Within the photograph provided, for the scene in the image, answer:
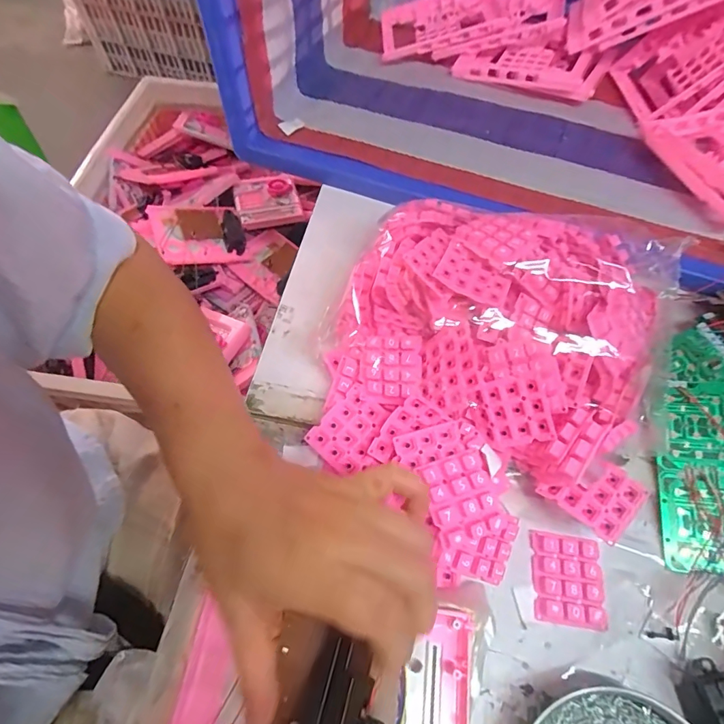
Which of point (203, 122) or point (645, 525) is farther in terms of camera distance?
point (203, 122)

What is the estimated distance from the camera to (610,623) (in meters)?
0.31

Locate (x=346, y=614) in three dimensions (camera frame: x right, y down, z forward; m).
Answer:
(-0.006, 0.107, 0.185)

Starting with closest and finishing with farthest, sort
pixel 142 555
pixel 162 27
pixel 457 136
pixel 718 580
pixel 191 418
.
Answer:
pixel 191 418 < pixel 718 580 < pixel 142 555 < pixel 457 136 < pixel 162 27

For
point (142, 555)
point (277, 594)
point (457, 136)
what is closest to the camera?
point (277, 594)

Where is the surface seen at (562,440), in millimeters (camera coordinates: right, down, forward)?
(140, 55, 306)

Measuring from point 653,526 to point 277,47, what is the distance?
0.60m

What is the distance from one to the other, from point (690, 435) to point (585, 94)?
1.445ft

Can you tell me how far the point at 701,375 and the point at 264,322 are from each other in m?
0.68

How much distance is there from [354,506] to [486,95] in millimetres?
585

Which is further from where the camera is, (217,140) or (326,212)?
(217,140)

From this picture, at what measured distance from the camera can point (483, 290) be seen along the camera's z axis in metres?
0.35

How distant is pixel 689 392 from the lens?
1.166 ft

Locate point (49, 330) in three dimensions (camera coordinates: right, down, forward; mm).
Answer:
(-193, -19, 271)

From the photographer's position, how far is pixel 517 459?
0.34 metres

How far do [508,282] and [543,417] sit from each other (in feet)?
0.37

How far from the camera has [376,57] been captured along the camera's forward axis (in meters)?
0.62

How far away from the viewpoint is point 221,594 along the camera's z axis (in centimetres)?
21.7

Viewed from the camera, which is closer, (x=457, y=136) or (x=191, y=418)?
(x=191, y=418)

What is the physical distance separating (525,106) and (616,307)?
38.4 centimetres

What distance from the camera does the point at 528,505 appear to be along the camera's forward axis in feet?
1.13

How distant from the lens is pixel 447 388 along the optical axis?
1.088ft

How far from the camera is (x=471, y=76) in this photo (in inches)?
23.27
